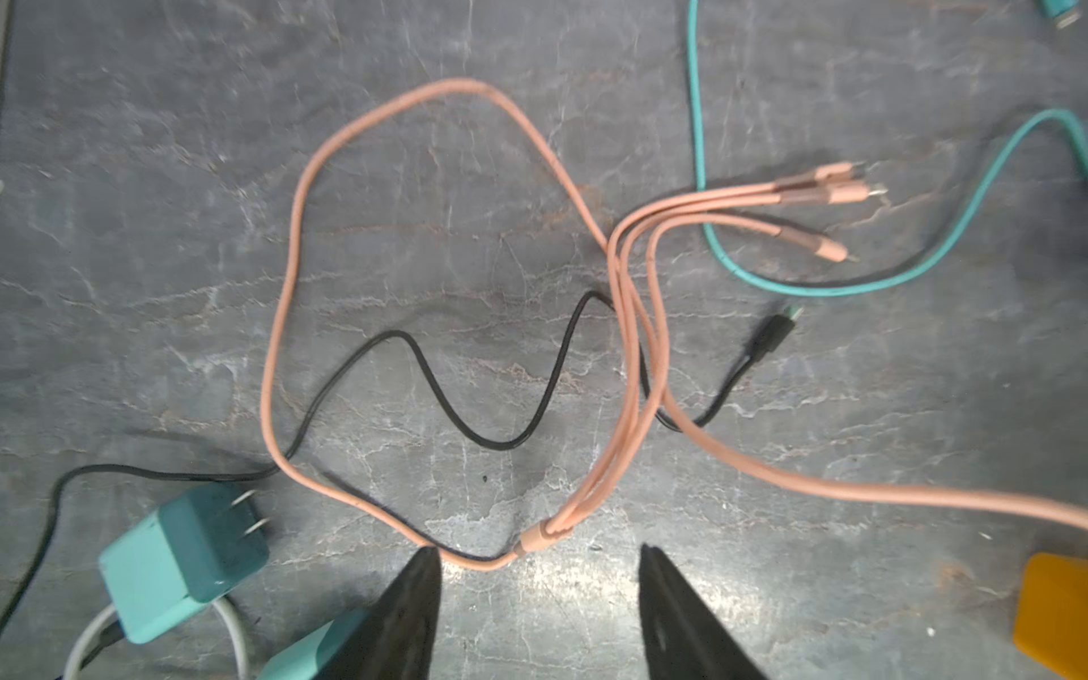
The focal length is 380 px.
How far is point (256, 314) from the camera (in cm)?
17.6
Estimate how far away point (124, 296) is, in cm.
17.3
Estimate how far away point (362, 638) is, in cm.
6.4
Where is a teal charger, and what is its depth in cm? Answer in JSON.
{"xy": [194, 548], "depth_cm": 15.0}
